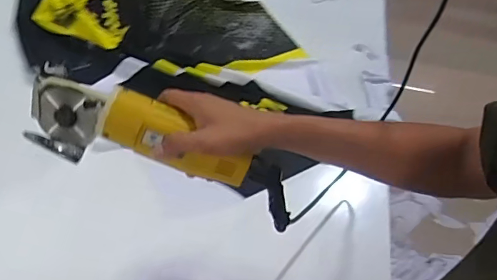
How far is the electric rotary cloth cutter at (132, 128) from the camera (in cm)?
52.0
